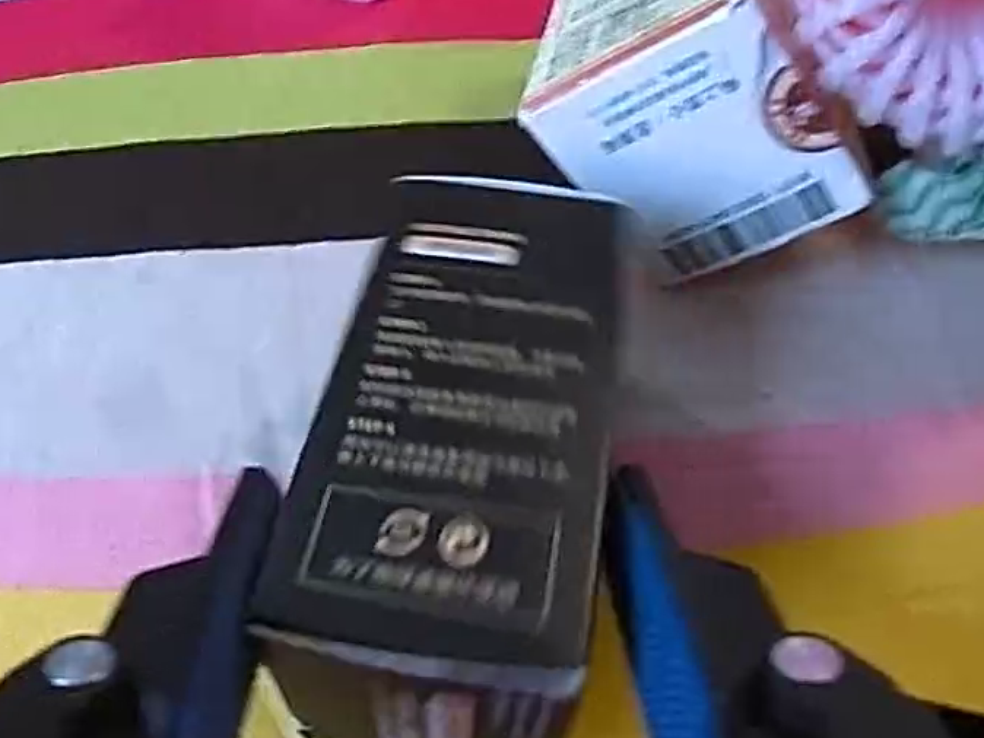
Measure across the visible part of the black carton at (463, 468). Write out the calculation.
Real size ≈ 3.8 cm
Edge pixels: (303, 450), (606, 485)
Apparent size = √((606 − 303)² + (485 − 450)²) = 305 px
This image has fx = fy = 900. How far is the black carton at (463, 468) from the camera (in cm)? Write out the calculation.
Distance from the camera = focal length × real size ÷ apparent size = 900 × 3.8 ÷ 305 = 11.2 cm
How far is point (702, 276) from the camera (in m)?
0.19
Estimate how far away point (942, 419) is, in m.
0.16
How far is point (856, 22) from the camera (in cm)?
13.6
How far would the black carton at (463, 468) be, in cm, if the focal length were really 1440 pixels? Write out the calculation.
Distance from the camera = focal length × real size ÷ apparent size = 1440 × 3.8 ÷ 305 = 17.9 cm
